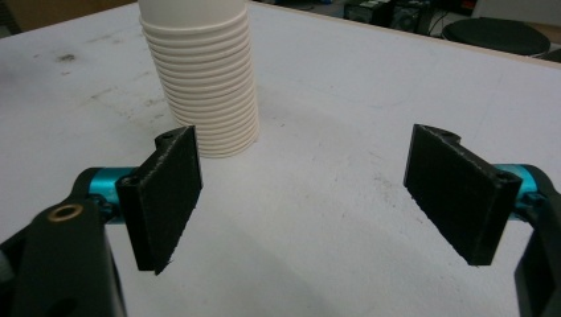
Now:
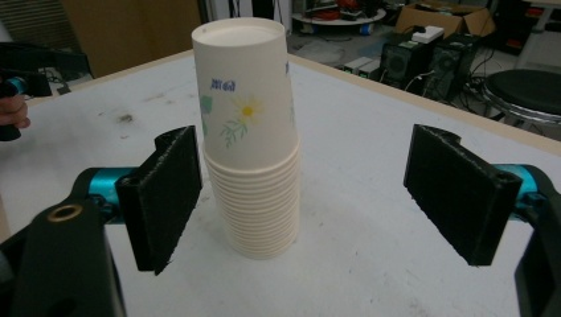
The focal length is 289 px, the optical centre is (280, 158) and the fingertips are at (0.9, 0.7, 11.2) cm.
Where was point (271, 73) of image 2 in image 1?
out of view
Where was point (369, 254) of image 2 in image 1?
[333, 144]
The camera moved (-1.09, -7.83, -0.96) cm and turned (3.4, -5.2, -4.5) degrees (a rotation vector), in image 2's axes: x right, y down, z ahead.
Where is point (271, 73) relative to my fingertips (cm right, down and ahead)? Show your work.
In image 1: out of view, so can't triangulate
Depth ≈ 15.8 cm
Right of the camera = (x − centre x) × depth / focal length = (271 − 280) × 15.8 / 289 = -0.5 cm
Down from the camera = (y − centre y) × depth / focal length = (73 − 158) × 15.8 / 289 = -4.6 cm
Offset = (right, down, depth) − fingertips = (-0.5, -4.6, 15.8) − (0.9, 0.7, 11.2) = (-1.4, -5.3, 4.6) cm
If I closed now, would that point be between the fingertips? no
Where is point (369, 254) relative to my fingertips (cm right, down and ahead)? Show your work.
In image 1: (333, 144)
Lens distortion: small
With the camera's turn undone = (333, 144) rotated by (-3.4, 5.2, 4.5) degrees = (361, 166)
Parallax in y = 166 − 254 = -88 px
Pixels from centre = 166 − 158 = 8 px
Depth = (focal length × move down − pixels from centre × move ahead) / parallax = (289 × (-7.83) − 8 × (-0.96)) / (-88) = (-2262.87 − (-7.68)) / (-88) = -2255.19 / (-88) = 25.6 cm
Right of the camera ≈ 8.0 cm
Down from the camera ≈ 8.6 cm
Offset = (right, down, depth) − fingertips = (8.0, 8.6, 25.6) − (0.9, 0.7, 11.2) = (7.1, 7.9, 14.4) cm
If I closed now, would that point be between the fingertips? no
